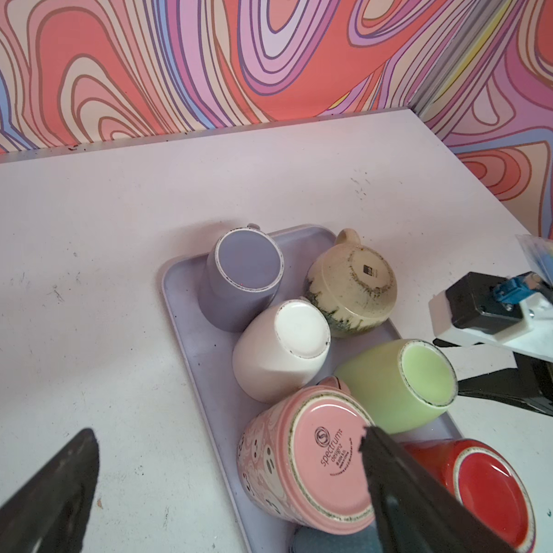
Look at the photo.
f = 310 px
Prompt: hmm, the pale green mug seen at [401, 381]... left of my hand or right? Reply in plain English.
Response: With the gripper as reference, the pale green mug seen at [401, 381] sits to the right.

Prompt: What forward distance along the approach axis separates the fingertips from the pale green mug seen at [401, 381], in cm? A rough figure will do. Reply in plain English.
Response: The pale green mug seen at [401, 381] lies ahead of the gripper tips, along the gripper axis, by 14 centimeters.

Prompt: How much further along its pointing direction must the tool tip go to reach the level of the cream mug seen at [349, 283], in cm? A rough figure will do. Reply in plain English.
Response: Counting only the direction the gripper points, the cream mug seen at [349, 283] is ahead of the jaw tips by 23 centimeters.

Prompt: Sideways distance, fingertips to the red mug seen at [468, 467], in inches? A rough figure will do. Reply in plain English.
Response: The lateral shift required before the jaws line up with the red mug seen at [468, 467] is 8 inches right.

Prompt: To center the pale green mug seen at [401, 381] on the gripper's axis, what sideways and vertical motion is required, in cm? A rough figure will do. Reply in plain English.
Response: The in-plane displacement from the gripper axis to the pale green mug seen at [401, 381] amounts to 15 centimeters right and 11 centimeters down.

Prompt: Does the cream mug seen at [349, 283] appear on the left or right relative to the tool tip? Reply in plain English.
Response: Measured against the claw, the cream mug seen at [349, 283] lies right.

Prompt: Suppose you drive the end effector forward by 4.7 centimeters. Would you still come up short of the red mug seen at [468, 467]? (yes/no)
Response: Yes

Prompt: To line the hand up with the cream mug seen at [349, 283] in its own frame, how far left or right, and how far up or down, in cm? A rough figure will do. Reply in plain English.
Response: To center the cream mug seen at [349, 283] on the tool axis, the gripper moves 13 centimeters right and 7 centimeters down.

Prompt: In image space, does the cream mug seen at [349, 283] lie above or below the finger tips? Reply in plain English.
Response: The cream mug seen at [349, 283] appears above the finger tips in the camera image.

